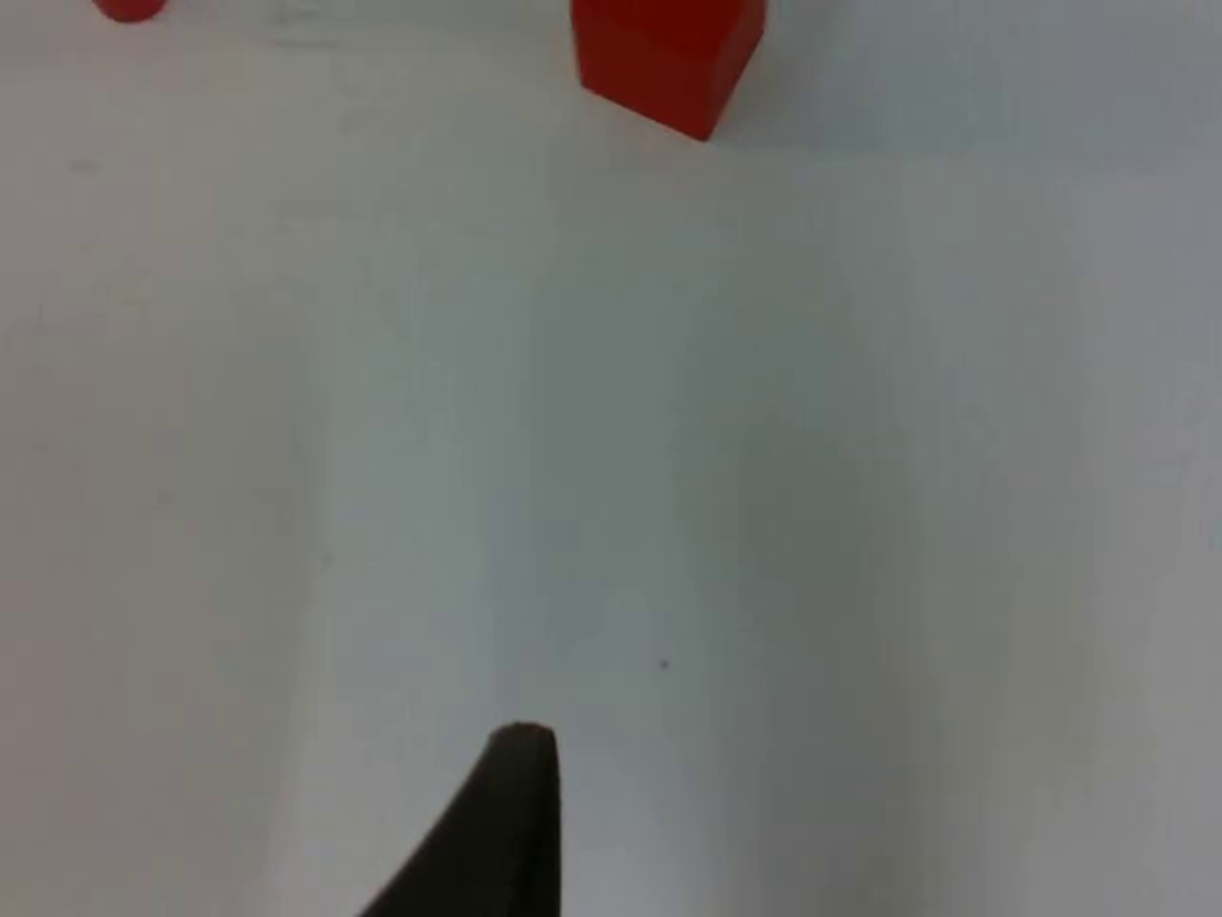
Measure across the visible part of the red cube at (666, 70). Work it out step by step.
Real size: about 5.6 cm
Endpoints: (579, 70), (745, 70)
Size in the image = 745 - 579 = 166 px
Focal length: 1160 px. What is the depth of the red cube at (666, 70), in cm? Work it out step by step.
Distance from the camera = focal length * real size / size in the image = 1160 * 5.6 / 166 = 39.1 cm
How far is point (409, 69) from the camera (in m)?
0.42
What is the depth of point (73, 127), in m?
0.42
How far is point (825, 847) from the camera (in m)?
0.34
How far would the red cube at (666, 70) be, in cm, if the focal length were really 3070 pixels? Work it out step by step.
Distance from the camera = focal length * real size / size in the image = 3070 * 5.6 / 166 = 103.6 cm
